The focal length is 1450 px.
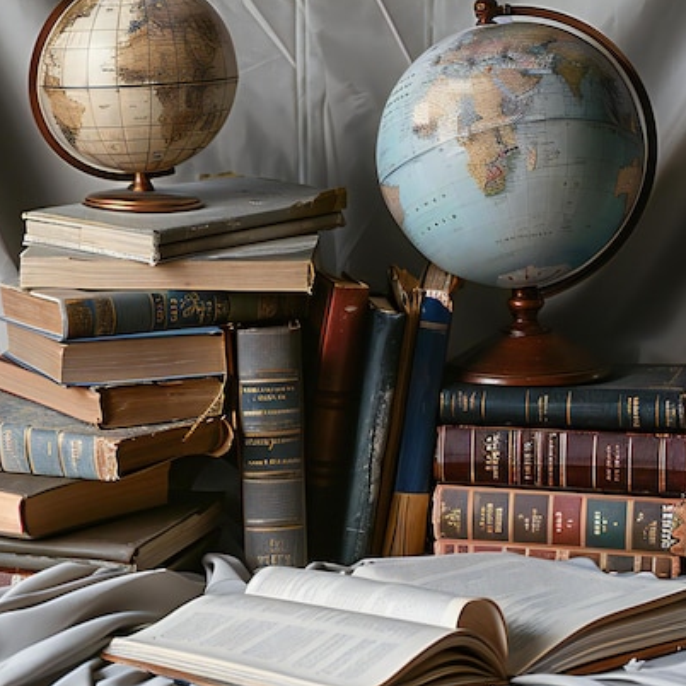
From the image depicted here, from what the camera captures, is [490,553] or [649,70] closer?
[490,553]

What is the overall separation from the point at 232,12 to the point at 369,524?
86 cm

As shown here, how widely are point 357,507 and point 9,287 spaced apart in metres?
0.52

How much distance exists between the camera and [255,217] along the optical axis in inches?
71.1

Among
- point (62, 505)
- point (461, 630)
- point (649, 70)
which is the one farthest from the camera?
point (649, 70)

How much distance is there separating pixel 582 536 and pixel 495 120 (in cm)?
50

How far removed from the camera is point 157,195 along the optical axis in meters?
1.86

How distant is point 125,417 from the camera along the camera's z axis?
1.72 m

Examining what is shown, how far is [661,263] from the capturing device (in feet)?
7.10

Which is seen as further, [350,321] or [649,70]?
[649,70]

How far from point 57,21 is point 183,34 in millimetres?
199

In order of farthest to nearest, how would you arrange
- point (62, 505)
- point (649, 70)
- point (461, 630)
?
point (649, 70), point (62, 505), point (461, 630)

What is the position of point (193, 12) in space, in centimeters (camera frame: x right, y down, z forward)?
(-19, -41, 180)

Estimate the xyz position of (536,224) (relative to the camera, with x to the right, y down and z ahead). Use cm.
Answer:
(23, -14, 173)

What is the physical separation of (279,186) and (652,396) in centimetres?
60

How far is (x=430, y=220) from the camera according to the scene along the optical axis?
178 cm

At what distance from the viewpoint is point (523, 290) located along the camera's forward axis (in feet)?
6.20

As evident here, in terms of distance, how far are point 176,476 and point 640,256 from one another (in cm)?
76

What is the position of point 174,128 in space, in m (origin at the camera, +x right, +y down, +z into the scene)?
(-0.21, -0.27, 1.81)

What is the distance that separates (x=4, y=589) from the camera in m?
1.59

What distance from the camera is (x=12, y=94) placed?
2.26m

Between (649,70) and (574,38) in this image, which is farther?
(649,70)

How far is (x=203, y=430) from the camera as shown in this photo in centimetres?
174
